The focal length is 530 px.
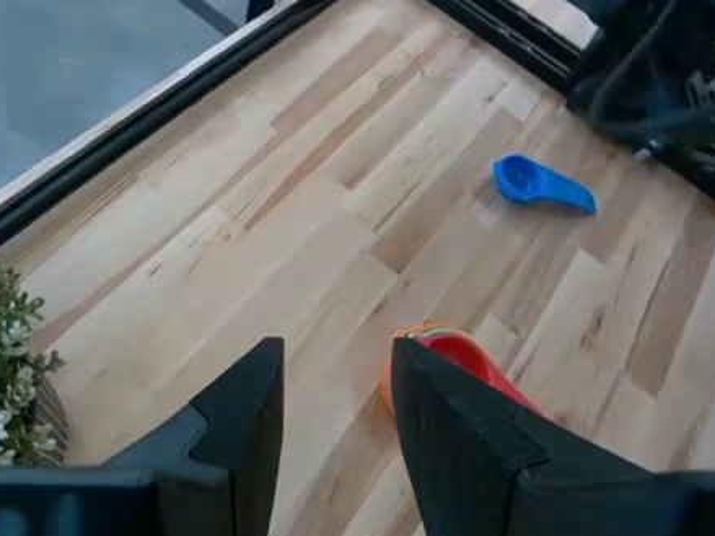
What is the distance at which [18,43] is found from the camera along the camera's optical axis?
4.877 ft

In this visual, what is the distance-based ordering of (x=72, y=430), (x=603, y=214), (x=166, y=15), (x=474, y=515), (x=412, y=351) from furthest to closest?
(x=166, y=15) > (x=603, y=214) > (x=72, y=430) > (x=412, y=351) > (x=474, y=515)

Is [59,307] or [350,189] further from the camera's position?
[350,189]

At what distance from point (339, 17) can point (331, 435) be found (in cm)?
50.5

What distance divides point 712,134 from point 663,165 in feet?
1.116

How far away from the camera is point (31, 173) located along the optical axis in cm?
43.7

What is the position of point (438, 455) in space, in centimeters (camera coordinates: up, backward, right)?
(-2.9, -8.2, 1.2)

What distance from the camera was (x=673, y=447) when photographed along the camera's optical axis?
0.524 m

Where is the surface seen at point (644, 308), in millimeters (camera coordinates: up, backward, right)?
(-43, -590, 300)

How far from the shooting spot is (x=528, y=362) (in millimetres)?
518

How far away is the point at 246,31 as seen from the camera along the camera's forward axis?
0.586 metres

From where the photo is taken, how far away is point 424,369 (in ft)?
0.300

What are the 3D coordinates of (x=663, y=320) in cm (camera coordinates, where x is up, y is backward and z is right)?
(-5.5, -59.1, 31.9)

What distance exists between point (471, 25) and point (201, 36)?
127.1cm

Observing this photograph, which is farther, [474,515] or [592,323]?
[592,323]

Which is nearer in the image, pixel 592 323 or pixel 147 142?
pixel 147 142

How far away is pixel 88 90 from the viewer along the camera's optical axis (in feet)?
4.860

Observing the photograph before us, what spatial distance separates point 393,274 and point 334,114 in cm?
19.8

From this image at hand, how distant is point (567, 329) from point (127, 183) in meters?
0.450

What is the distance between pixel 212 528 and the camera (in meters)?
0.049

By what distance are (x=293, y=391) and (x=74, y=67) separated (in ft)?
4.973

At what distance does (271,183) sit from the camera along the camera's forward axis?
52.0cm

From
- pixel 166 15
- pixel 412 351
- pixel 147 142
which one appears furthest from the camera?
pixel 166 15
